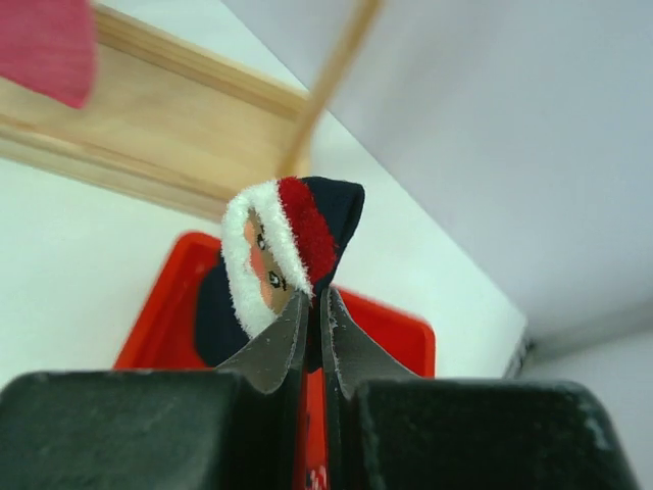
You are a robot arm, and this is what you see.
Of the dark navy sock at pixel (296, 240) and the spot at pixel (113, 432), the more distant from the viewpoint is the dark navy sock at pixel (296, 240).
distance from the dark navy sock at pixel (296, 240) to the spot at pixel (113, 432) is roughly 11.3 cm
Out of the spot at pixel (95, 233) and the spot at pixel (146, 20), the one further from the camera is the spot at pixel (146, 20).
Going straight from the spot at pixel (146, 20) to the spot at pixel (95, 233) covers 38.3 cm.
